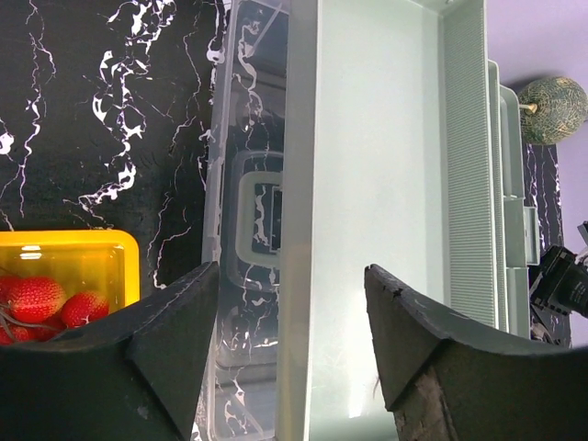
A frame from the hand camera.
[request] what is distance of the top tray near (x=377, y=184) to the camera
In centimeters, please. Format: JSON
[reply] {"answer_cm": 28.0}
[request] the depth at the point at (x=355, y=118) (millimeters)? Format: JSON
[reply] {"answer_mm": 276}
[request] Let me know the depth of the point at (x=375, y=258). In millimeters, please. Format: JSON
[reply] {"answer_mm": 272}
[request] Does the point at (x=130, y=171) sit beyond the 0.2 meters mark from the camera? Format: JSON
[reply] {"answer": true}
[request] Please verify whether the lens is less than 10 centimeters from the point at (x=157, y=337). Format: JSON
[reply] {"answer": true}
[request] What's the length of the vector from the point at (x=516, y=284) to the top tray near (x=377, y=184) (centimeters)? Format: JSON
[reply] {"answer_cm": 36.0}
